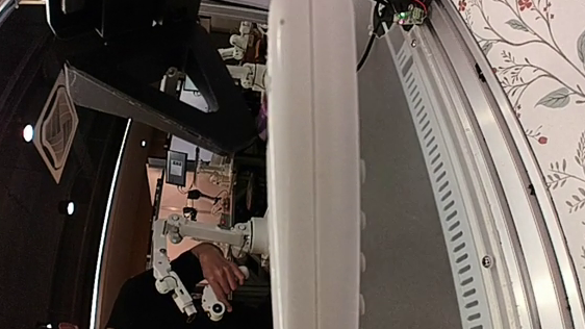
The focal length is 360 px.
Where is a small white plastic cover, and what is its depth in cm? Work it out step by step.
Pixel: (312, 92)
Endpoints: (270, 197), (359, 197)
Size in the image = 359 − 270 = 89 px
Real size ≈ 1.5 cm
Depth = focal length × real size / size in the image = 360 × 1.5 / 89 = 6.1 cm
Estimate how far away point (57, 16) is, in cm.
10.8
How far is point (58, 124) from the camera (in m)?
3.20
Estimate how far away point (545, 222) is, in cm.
21.9
